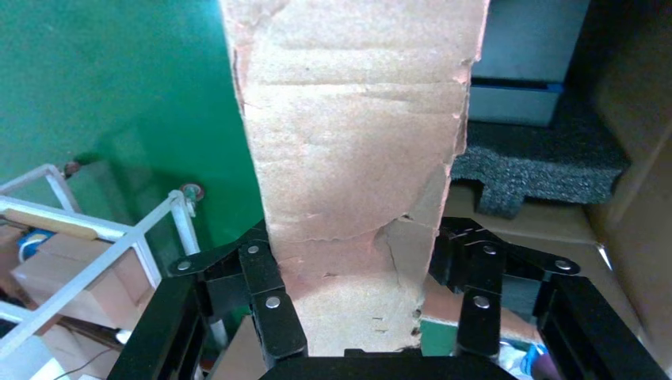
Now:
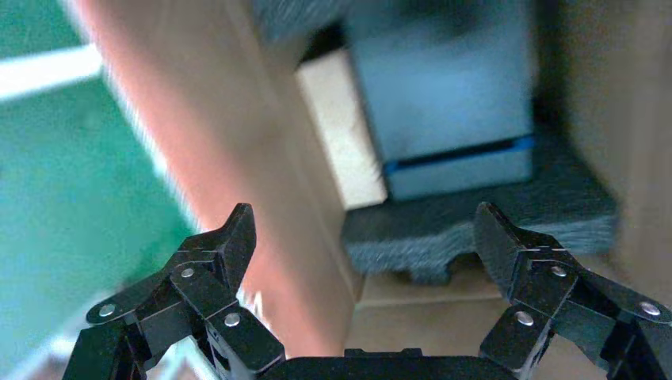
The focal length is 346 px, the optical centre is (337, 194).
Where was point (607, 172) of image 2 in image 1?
[627, 132]
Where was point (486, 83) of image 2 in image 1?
[544, 14]
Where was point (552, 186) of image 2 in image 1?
[570, 135]
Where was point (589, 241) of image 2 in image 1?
[590, 189]
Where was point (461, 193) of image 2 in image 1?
[481, 123]
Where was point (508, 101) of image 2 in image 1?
[558, 40]
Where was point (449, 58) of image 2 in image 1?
out of view
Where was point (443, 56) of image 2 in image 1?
out of view
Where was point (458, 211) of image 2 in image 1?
[476, 136]
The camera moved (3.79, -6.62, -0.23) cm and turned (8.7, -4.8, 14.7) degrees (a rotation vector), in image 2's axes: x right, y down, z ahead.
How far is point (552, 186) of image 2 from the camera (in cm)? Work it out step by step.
Same point in image 1: (570, 135)
Lens distortion: small
Corrected for the turn = (570, 135) rotated by (-8.7, 4.8, -14.7) degrees = (590, 123)
Shift in y = 123 - 186 = -63 px
Pixels from centre = 123 - 194 = -71 px
Depth = (focal length * move down - pixels from centre * move ahead) / shift = (346 * (-6.62) - (-71) * (-0.23)) / (-63) = (-2290.52 - 16.33) / (-63) = -2306.85 / (-63) = 36.6 cm
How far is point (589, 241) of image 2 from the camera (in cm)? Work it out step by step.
Same point in image 1: (590, 189)
Lens distortion: small
Corrected for the turn = (590, 189) rotated by (-8.7, 4.8, -14.7) degrees = (632, 170)
Shift in y = 170 - 241 = -71 px
Pixels from centre = 170 - 194 = -24 px
Depth = (focal length * move down - pixels from centre * move ahead) / shift = (346 * (-6.62) - (-24) * (-0.23)) / (-71) = (-2290.52 - 5.52) / (-71) = -2296.04 / (-71) = 32.3 cm
